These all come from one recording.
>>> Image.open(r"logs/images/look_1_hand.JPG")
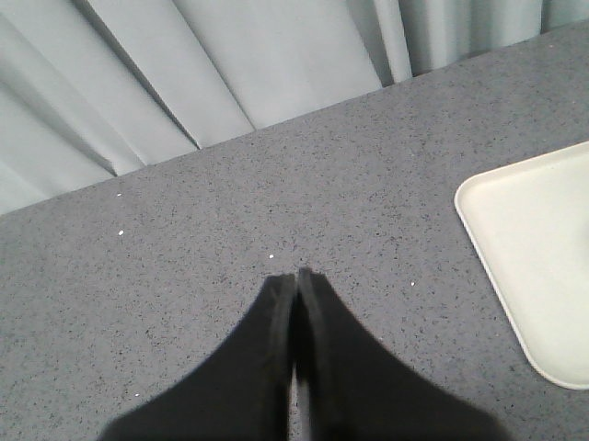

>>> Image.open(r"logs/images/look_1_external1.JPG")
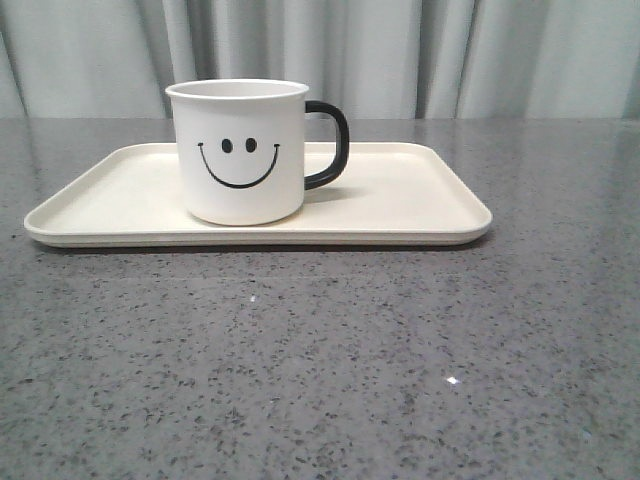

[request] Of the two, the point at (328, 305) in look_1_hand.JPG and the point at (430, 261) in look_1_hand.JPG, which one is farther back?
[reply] The point at (430, 261) in look_1_hand.JPG
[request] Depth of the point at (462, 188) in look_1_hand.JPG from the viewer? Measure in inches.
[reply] 18.5in
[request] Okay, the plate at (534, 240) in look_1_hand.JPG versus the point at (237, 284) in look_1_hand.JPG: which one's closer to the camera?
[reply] The plate at (534, 240) in look_1_hand.JPG
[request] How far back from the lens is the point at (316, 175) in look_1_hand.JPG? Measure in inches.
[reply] 22.3in
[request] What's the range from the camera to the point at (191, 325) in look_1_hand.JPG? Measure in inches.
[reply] 19.1in
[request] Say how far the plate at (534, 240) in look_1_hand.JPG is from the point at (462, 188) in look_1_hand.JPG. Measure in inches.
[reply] 3.3in
